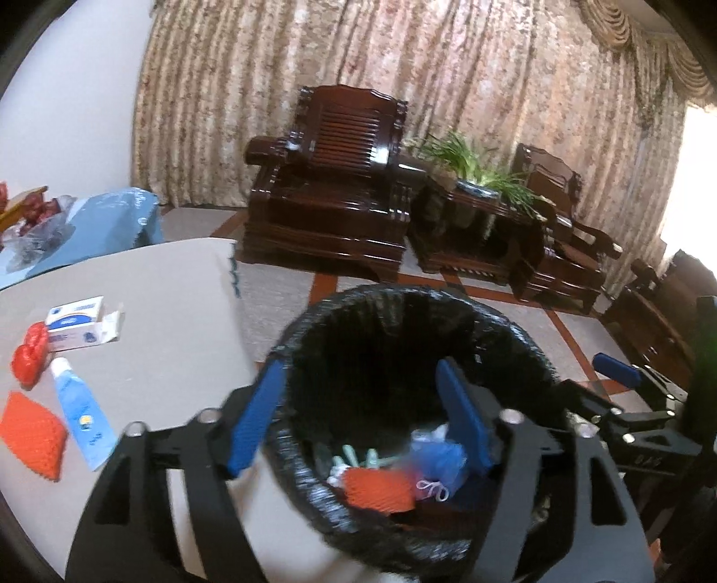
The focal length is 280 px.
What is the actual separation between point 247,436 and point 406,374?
34.7cm

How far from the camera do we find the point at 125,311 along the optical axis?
0.871 ft

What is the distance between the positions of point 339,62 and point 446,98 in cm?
76.8

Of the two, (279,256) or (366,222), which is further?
(279,256)

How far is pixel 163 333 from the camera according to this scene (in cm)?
25.9

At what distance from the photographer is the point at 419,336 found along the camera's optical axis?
378 millimetres

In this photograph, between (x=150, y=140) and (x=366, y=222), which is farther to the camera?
(x=150, y=140)

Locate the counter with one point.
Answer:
(170, 323)

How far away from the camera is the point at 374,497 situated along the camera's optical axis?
295 millimetres

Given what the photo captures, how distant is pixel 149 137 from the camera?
1.513m

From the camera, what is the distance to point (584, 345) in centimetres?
129.5

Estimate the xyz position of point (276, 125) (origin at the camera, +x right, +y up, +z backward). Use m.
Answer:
(-0.610, 1.211, -1.651)

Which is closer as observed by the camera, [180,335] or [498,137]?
[180,335]

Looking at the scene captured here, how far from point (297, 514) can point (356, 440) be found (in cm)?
25.4

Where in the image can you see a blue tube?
[81,413]

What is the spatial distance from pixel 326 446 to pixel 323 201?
109.2cm

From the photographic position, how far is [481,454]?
2.65 inches

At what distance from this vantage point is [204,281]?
355mm

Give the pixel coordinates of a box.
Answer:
(81, 323)

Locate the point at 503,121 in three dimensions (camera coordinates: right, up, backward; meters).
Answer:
(1.065, 1.290, -1.563)
